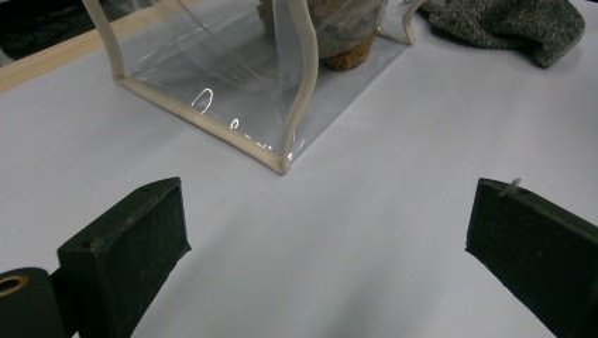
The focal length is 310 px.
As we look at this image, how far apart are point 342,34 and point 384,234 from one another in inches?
7.19

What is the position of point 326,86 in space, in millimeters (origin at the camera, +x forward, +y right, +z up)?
(304, 27, 82)

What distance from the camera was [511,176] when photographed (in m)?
0.24

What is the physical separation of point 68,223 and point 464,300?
0.26 meters

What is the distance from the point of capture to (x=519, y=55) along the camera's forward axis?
349mm

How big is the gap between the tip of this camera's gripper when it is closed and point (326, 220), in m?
0.10

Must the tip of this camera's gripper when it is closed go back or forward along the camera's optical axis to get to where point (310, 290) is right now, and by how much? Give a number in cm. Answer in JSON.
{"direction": "forward", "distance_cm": 6.5}

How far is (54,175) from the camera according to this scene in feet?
0.75

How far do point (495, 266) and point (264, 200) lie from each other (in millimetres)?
157

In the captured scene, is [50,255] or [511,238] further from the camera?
[50,255]

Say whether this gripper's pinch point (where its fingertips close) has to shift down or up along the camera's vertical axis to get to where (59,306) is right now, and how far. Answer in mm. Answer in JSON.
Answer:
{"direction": "down", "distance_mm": 18}

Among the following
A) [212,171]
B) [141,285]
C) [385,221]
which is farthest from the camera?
[212,171]

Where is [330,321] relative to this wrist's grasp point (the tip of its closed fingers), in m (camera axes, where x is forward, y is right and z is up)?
(0.054, 0.008, -0.077)

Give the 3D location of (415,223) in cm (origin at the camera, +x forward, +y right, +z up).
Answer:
(20.8, 7.9, -3.7)

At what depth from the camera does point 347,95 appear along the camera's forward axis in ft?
0.97

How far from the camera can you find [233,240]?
0.20 m

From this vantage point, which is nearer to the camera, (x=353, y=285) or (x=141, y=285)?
(x=141, y=285)

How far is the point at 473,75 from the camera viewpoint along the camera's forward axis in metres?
0.32

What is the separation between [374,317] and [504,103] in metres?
0.25

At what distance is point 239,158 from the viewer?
24.3cm

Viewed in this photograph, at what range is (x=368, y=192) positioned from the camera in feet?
0.74

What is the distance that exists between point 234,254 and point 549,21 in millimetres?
398

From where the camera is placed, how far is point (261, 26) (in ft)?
1.24

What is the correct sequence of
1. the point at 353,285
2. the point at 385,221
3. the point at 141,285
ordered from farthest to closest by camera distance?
the point at 385,221 > the point at 353,285 > the point at 141,285

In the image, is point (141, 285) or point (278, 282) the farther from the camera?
point (278, 282)

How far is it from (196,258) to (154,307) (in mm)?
34

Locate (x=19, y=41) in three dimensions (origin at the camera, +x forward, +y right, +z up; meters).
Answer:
(1.689, -1.553, 0.710)
